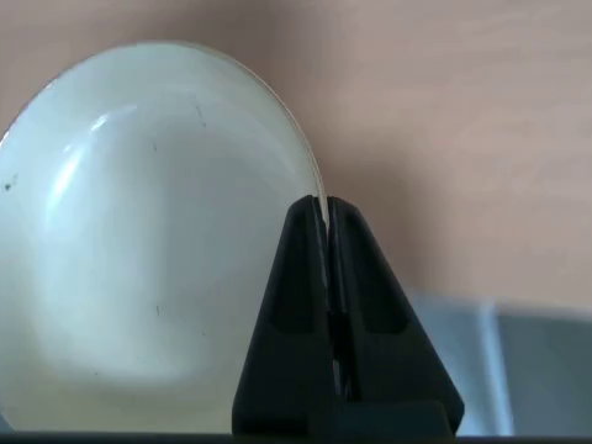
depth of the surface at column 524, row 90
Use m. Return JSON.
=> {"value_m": 0.159}
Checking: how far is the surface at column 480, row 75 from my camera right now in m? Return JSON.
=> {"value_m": 0.164}
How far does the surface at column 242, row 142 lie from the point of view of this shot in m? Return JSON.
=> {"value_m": 0.150}
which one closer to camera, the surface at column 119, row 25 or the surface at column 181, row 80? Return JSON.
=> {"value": "surface at column 181, row 80"}
